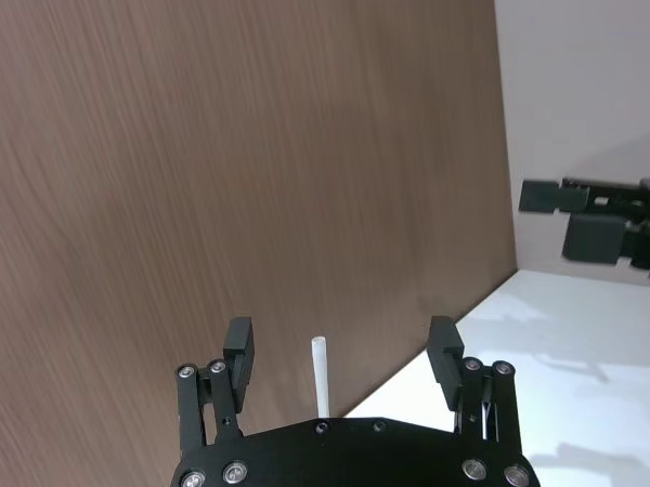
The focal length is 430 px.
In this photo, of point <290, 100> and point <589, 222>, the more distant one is point <290, 100>.
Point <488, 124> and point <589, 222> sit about 19 inches from each other.
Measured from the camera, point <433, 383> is 21 inches away.
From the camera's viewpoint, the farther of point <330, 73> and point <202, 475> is point <330, 73>.
